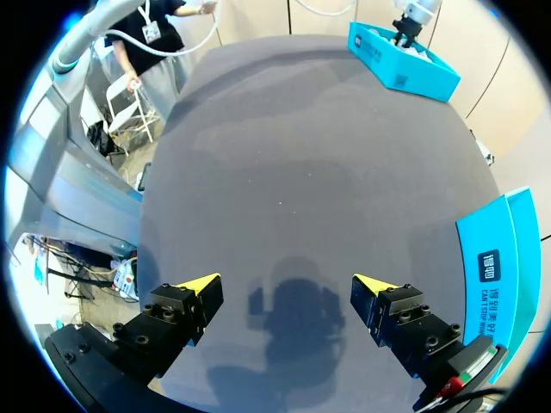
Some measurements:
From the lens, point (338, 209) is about 27 centimetres away.
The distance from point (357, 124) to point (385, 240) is 24 centimetres.
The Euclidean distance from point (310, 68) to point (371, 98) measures 21 centimetres.
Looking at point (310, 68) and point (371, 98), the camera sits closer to point (371, 98).
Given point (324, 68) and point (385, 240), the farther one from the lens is point (324, 68).
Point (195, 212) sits 29 centimetres from the camera.
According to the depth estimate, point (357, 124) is 33 centimetres from the camera.
